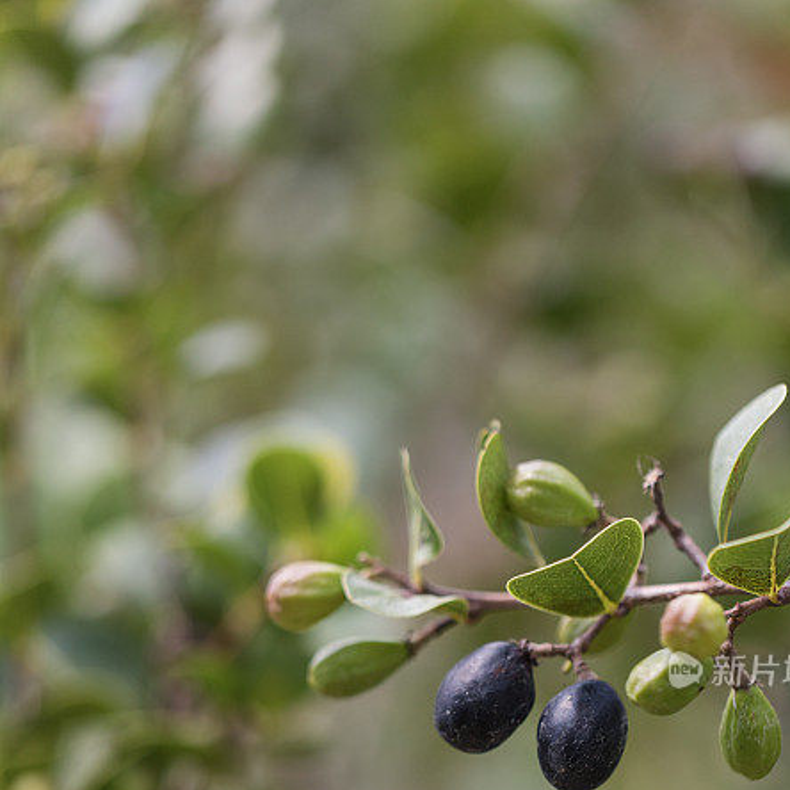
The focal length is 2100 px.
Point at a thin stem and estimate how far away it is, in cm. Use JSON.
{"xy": [671, 522], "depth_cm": 23.5}
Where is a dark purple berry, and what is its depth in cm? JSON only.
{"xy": [484, 696], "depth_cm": 23.3}
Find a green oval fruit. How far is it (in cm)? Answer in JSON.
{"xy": [354, 666], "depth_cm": 24.7}
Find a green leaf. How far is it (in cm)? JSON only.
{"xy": [737, 452], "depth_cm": 23.1}
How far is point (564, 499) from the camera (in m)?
0.243
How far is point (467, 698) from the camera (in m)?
0.233
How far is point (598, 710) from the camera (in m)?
0.226
